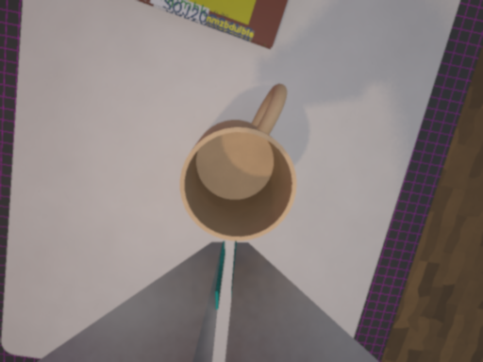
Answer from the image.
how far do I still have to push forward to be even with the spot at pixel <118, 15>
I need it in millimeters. About 187 millimeters, forward only.
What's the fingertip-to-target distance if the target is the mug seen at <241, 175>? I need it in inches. Close to 7.2 inches.
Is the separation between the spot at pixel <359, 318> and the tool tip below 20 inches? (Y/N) Y.
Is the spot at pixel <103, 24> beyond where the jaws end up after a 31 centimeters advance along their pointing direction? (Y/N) N.
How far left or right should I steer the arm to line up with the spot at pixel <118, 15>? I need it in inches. Maybe 4.0 inches to the left.
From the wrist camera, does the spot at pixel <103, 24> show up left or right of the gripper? That's left.
